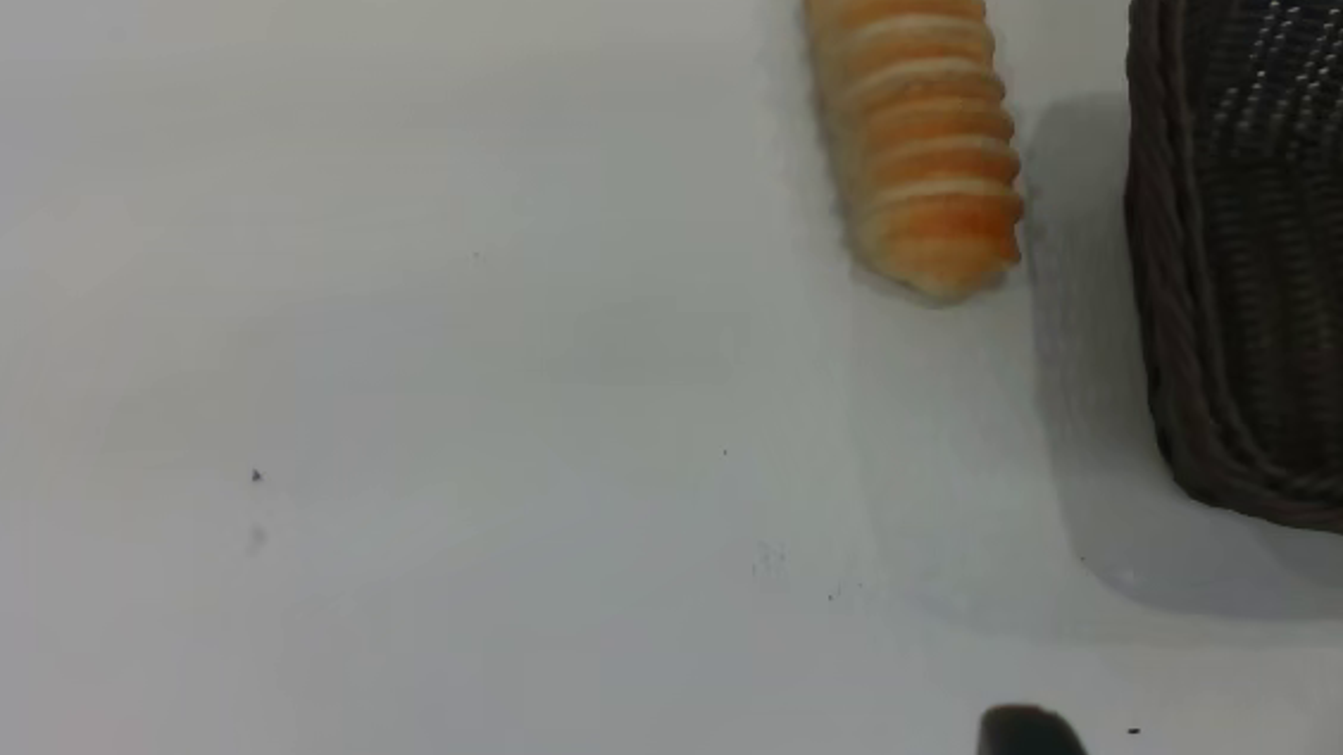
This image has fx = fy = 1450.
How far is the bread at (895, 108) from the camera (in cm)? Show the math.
Actual size: about 6.3 cm
Edge pixels: (827, 123), (1004, 86)
Size in pixels = sqrt((1004 - 827)^2 + (123 - 86)^2) = 181 px
Depth = focal length * actual size / size in pixels = 1450 * 6.3 / 181 = 50.5 cm
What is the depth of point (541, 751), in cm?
45.6
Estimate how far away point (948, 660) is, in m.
0.48
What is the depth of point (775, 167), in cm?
53.0
